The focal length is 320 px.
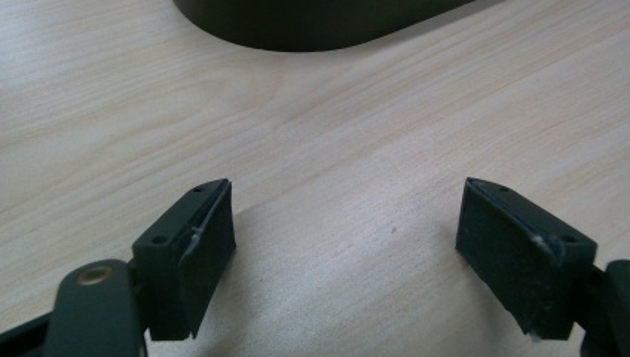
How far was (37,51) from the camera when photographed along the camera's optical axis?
0.478ft

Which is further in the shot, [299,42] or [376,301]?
[299,42]

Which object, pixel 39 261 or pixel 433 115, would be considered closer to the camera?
pixel 39 261

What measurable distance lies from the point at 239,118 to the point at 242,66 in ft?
0.097

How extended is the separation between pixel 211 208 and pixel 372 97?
3.39 inches

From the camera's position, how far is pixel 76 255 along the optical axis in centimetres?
10.1

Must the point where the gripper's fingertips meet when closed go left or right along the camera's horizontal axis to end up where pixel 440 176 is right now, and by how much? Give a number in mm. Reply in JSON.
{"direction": "right", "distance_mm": 36}

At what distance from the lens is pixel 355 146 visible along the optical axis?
123 mm

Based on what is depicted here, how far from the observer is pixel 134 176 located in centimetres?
11.5

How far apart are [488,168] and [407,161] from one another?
3.0 cm

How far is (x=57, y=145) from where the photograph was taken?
121 millimetres

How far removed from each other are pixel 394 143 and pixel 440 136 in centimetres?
1.9

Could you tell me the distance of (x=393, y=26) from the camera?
15.1 centimetres

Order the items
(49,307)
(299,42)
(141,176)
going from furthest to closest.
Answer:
(299,42) → (141,176) → (49,307)

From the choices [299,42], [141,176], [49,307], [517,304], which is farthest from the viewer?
[299,42]

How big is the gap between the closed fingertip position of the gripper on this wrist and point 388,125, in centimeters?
3.7

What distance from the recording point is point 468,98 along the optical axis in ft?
0.444

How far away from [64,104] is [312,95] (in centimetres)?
10.2

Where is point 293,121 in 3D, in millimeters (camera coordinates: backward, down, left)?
(-128, -23, 9)

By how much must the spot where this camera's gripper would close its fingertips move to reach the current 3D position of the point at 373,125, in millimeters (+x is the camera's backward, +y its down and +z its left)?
(-14, -28, -13)

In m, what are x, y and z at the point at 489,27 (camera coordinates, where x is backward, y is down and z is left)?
(-0.159, -0.075, -0.086)

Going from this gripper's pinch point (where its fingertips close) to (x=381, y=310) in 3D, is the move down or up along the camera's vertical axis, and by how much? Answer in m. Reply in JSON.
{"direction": "down", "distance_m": 0.031}

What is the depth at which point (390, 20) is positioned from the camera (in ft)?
0.481

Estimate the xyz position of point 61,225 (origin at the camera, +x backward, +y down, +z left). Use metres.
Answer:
(-0.106, 0.015, 0.084)

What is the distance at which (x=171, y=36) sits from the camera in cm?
15.2

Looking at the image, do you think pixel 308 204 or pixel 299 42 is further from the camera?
pixel 299 42

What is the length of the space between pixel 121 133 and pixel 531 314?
0.463 ft
